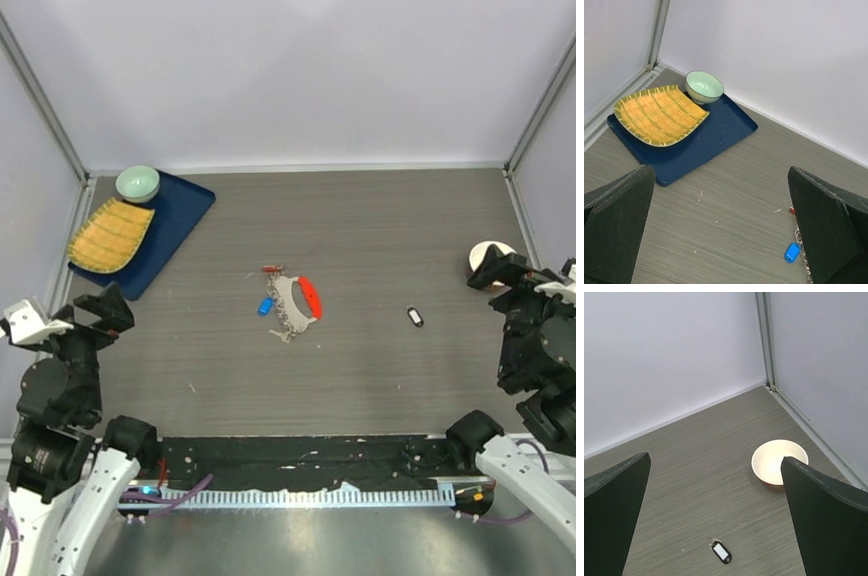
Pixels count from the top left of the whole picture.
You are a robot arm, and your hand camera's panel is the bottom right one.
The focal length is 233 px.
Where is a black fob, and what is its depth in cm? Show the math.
Pixel: (720, 552)
Edge pixels: (712, 542), (730, 561)
Size in pixels = sqrt((730 - 712)**2 + (561 - 542)**2) = 26 px
True size ~ 5.0 cm
Depth = focal length * true size / size in pixels = 233 * 5.0 / 26 = 44.8 cm
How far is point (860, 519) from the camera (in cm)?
6.8
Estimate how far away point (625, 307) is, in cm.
55.2
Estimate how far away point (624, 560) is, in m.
0.12
